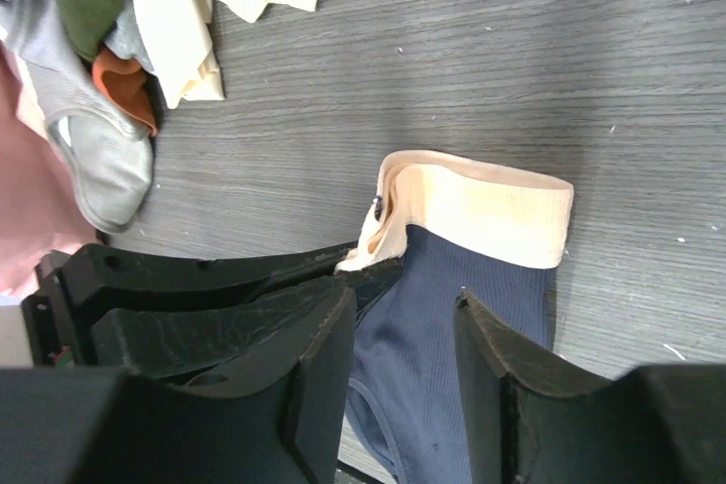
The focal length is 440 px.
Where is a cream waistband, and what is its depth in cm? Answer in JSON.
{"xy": [494, 207], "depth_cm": 18.6}
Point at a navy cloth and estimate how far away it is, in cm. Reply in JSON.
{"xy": [404, 407], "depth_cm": 28.1}
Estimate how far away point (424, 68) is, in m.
0.202
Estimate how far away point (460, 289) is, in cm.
22.6
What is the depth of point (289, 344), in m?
0.096
